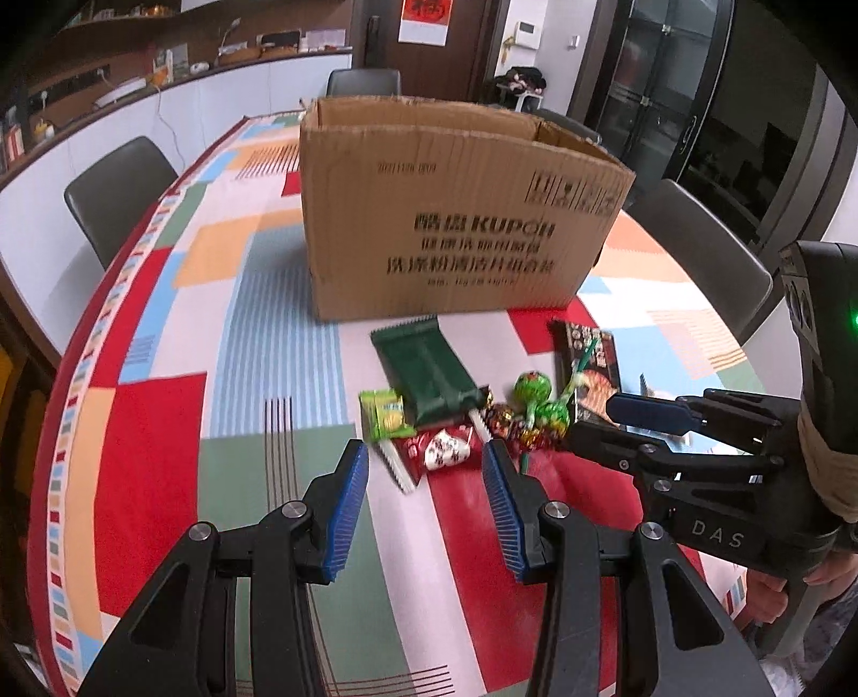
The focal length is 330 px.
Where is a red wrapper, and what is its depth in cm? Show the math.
Location: (451, 446)
Opposite edges: (403, 462), (480, 440)
Size in the image = √((480 − 403)² + (462 − 440)²) = 80 px
True size ≈ 4.6 cm
Distance = focal length × true size ÷ size in the image = 330 × 4.6 ÷ 80 = 19.0 cm
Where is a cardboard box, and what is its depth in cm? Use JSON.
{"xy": [436, 206], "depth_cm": 18.0}
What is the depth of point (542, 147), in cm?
15.4
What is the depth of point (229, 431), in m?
0.184
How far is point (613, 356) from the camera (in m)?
0.244
